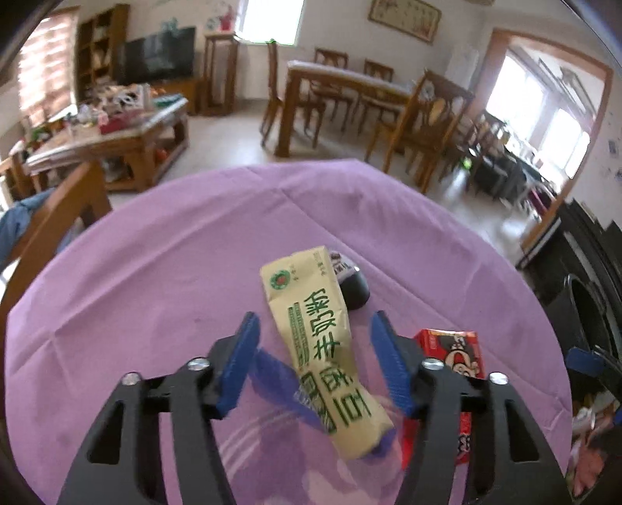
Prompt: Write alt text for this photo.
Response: A two-armed gripper reaches toward packaged items on a round table with a purple cloth, with a furnished room behind.

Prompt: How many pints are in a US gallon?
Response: There are 8 US pints in a US gallon.

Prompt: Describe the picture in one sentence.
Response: Black and blue gripper fingers are held over a purple-covered round table with a yellowish packet, a red package and a dark object, while wooden tables, chairs and a TV stand in the room beyond.

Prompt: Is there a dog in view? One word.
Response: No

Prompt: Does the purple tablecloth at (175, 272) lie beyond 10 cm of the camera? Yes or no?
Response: Yes

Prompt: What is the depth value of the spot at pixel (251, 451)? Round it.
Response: About 10 cm

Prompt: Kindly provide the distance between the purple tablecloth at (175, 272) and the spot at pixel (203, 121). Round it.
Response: About 270 cm

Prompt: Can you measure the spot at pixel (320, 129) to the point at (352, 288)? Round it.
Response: About 258 cm

